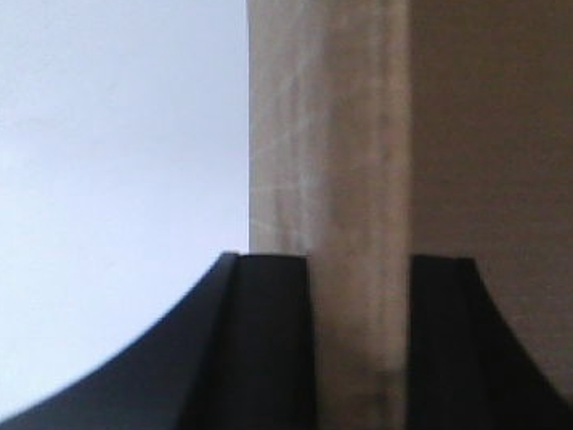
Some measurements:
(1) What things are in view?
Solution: Two dark gripper fingers, a brown object with a scuffed edge, and a plain whitish surface.
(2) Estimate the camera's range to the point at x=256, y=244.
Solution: 9.9 in
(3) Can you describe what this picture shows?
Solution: It is a blurry close-up of a brown, cardboard-like upright edge between two dark gripper fingers, with a plain whitish surface to the left and a darker brown surface to the right.
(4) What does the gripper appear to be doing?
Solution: It seems to be gripping or about to grip the edge of a brown object.
